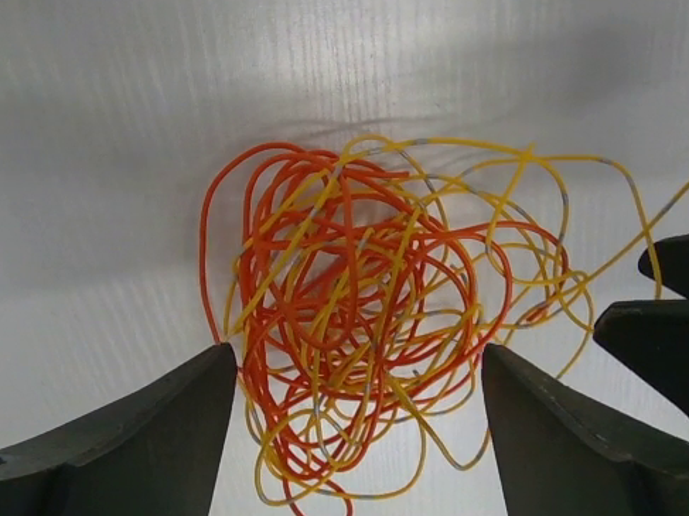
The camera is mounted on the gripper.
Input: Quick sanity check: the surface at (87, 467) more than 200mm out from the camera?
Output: No.
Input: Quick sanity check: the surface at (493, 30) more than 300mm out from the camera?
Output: No.
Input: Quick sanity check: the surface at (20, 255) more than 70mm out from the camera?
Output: Yes.
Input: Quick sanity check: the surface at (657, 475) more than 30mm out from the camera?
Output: Yes.
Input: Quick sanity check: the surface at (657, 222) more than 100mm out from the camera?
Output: Yes.
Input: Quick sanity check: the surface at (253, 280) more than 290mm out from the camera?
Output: No.
